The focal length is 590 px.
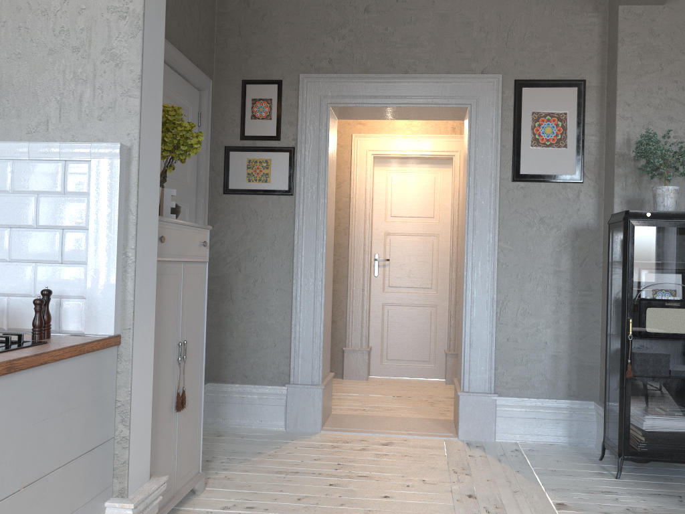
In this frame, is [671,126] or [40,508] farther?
[671,126]

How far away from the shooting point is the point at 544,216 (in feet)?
12.7

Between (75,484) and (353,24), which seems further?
(353,24)

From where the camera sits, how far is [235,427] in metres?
4.01

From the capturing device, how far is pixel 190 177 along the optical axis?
3.69 metres

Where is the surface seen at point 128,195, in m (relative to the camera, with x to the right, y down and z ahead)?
(-0.84, -0.21, 2.07)

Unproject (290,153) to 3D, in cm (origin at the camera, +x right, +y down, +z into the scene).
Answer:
(-53, -70, 403)

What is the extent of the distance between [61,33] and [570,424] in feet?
11.5

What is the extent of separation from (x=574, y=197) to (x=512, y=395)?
1.36 metres

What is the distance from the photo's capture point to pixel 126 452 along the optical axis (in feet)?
6.75

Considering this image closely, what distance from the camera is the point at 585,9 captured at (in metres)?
3.88

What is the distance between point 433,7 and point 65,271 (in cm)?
298

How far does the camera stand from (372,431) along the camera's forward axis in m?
3.96

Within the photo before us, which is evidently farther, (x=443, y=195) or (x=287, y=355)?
(x=443, y=195)

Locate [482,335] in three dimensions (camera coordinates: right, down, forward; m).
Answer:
(0.75, 0.52, 3.89)

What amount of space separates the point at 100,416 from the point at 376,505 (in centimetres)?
138

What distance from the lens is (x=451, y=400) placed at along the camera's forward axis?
5.00 metres

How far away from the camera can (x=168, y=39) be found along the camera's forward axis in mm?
3349

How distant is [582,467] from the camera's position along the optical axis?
3.39 meters

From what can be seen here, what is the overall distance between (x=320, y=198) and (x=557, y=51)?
6.02 ft

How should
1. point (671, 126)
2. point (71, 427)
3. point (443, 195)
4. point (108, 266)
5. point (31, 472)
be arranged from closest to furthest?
point (31, 472)
point (71, 427)
point (108, 266)
point (671, 126)
point (443, 195)

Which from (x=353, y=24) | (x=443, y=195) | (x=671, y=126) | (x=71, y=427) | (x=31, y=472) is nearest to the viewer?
(x=31, y=472)

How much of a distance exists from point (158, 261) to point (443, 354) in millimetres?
3988
